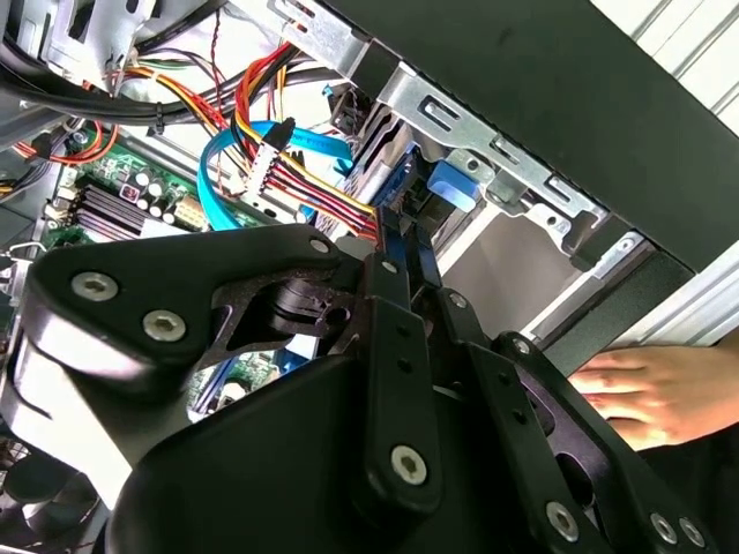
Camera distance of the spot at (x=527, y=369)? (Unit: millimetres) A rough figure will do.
About 113 mm.
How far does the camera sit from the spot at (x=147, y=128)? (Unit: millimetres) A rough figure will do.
About 285 mm.
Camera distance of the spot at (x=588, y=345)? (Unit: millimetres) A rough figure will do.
About 170 mm.
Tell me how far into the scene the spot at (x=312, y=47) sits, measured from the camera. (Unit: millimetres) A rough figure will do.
About 120 mm.
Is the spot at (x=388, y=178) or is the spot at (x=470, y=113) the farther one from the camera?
The spot at (x=388, y=178).
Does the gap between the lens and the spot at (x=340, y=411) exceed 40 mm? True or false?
True.
